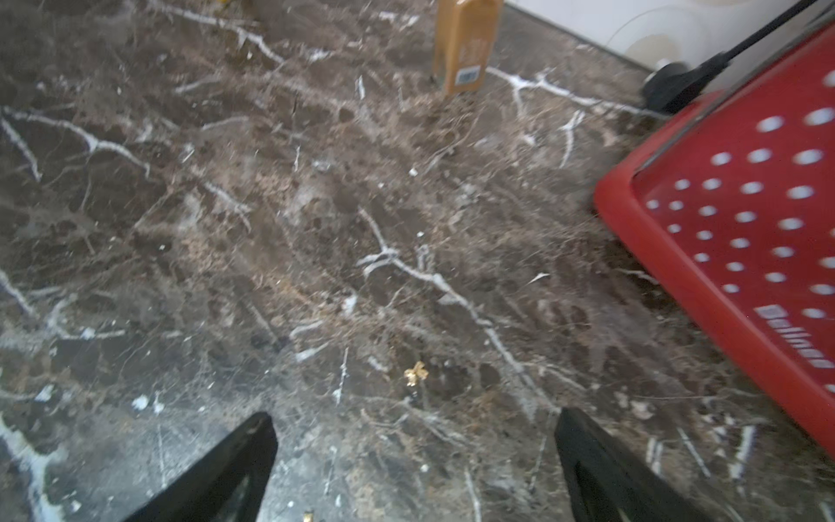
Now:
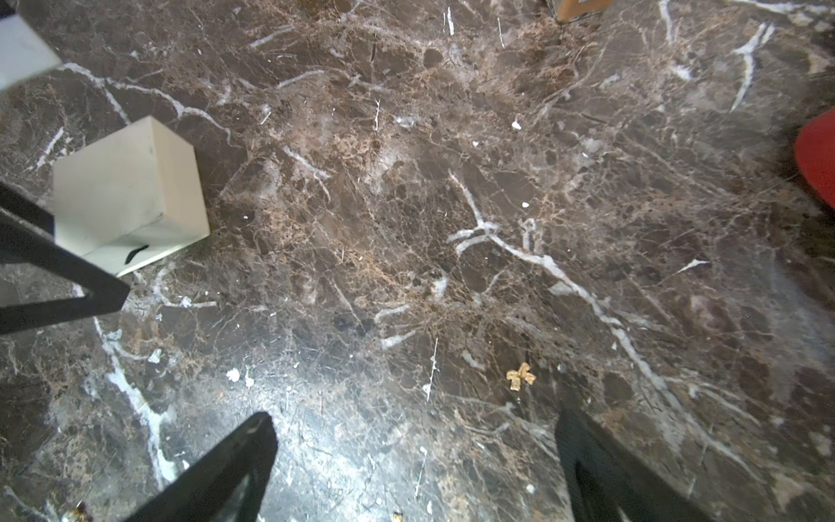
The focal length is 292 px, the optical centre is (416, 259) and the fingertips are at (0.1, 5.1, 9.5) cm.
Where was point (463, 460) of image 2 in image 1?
[368, 452]
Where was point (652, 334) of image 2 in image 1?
[513, 330]
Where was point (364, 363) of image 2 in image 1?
[279, 377]
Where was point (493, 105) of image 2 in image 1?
[395, 155]
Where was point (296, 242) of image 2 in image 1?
[215, 269]
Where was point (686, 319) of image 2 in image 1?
[535, 317]
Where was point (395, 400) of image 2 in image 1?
[308, 407]
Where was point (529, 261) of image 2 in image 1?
[423, 278]
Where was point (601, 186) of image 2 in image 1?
[476, 220]
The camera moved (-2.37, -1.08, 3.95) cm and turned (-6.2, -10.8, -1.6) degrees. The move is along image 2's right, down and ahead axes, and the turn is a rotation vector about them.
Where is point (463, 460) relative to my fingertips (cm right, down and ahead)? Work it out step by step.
Same point in image 1: (368, 452)
Lens distortion: small
Without the rotation = (368, 452) rotated by (6.2, 10.8, 1.6) degrees = (420, 407)
Shift in y = 407 - 460 = -53 px
Pixels from centre = 407 - 259 = 148 px
Depth = (focal length · move down - pixels from centre · move ahead) / shift = (292 · (-1.08) - 148 · 3.95) / (-53) = (-315.36 - 584.6) / (-53) = -899.96 / (-53) = 17.0 cm
Right of the camera ≈ 2.7 cm
Down from the camera ≈ 10.9 cm
Offset = (right, down, depth) - fingertips = (2.7, 10.9, 17.0) - (0.1, 5.1, 9.5) = (2.6, 5.8, 7.5) cm
Would the fingertips close on that exact spot? no
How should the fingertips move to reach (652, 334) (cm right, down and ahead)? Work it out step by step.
Same point in image 1: (513, 330)
Lens distortion: small
Without the rotation = (513, 330) rotated by (6.2, 10.8, 1.6) degrees = (574, 305)
Shift in x = 574 - 652 = -78 px
Pixels from centre = 574 - 416 = 158 px
Depth = (focal length · move right - pixels from centre · move ahead) / shift = (292 · (-2.37) - 158 · 3.95) / (-78) = (-692.04 - 624.1) / (-78) = -1316.14 / (-78) = 16.9 cm
Right of the camera ≈ 13.7 cm
Down from the camera ≈ 4.1 cm
Offset = (right, down, depth) - fingertips = (13.7, 4.1, 16.9) - (0.1, 5.1, 9.5) = (13.6, -1.0, 7.4) cm
Would the fingertips close on that exact spot? no
